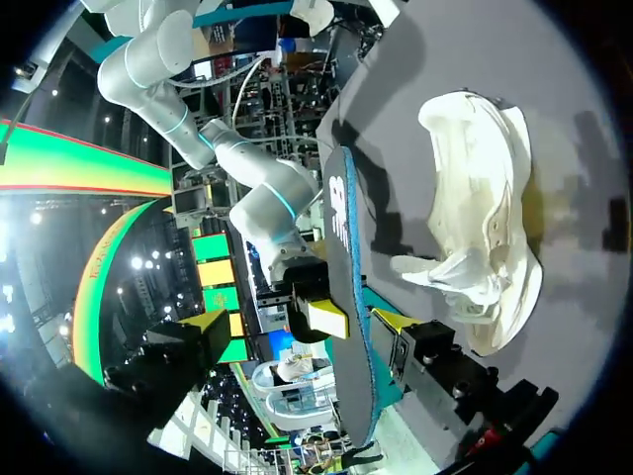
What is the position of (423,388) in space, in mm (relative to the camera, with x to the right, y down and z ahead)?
(39, 52, 49)

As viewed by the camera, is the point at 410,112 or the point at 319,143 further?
the point at 319,143

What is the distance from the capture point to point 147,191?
4212 mm

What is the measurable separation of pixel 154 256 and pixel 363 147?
6.618 meters

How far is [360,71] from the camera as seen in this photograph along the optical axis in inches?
15.23

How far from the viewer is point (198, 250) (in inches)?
253.68

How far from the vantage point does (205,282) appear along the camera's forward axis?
21.641 ft

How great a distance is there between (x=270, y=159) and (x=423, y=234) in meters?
0.337

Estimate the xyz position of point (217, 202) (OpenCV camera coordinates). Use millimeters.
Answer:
(-1105, -411, 2343)

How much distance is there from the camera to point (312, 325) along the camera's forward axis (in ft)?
0.563

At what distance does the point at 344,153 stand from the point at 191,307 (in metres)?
8.070

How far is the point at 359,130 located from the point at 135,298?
612.7 cm

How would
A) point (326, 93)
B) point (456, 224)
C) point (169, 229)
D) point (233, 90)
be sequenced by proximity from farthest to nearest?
1. point (169, 229)
2. point (326, 93)
3. point (233, 90)
4. point (456, 224)

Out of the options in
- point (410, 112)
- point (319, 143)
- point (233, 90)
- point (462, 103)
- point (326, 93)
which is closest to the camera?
point (462, 103)

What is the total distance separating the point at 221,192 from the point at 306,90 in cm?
189.3

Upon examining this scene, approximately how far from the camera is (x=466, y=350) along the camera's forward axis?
0.735ft

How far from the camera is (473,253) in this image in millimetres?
100

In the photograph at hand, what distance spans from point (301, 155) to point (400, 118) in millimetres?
2069

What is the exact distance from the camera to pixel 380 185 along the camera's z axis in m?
0.452

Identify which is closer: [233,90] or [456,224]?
[456,224]

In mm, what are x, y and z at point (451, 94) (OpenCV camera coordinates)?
(118, -117, 112)

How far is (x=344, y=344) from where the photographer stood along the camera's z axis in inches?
6.30

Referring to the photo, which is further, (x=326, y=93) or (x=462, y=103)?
(x=326, y=93)
